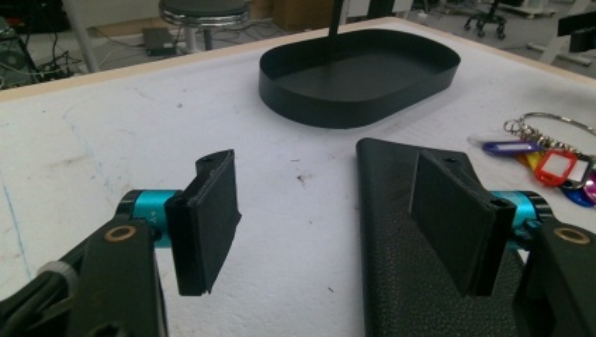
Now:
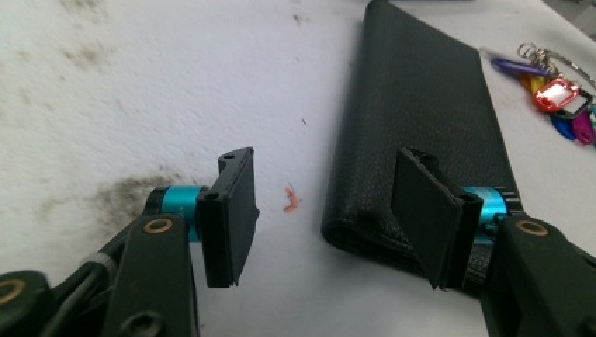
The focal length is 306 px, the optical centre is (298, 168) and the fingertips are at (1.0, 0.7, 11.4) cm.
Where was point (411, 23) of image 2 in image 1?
[399, 149]
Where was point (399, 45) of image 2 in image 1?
[394, 173]
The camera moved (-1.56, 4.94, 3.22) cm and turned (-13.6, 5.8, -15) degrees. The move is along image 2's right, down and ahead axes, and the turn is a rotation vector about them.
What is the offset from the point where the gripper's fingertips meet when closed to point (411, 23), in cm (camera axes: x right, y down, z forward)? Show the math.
Match in image 1: (399, 149)
Lens distortion: small
With the camera's turn undone = (399, 149) rotated by (13.6, -5.8, 15) degrees = (380, 100)
Shift in y = 100 - 23 = 77 px
Pixels from centre = 100 - 168 = -68 px
Depth = (focal length * move down - pixels from centre * move ahead) / shift = (306 * 4.94 - (-68) * 3.22) / 77 = (1511.64 - (-218.96)) / 77 = 1730.6 / 77 = 22.5 cm
Right of the camera ≈ 8.4 cm
Down from the camera ≈ -10.8 cm
Offset = (right, down, depth) - fingertips = (8.4, -10.8, 22.5) - (1.0, 0.7, 11.4) = (7.4, -11.5, 11.1) cm
Would closing now pinch that exact spot? no
